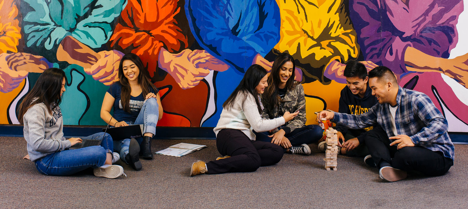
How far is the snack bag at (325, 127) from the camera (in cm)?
316.6
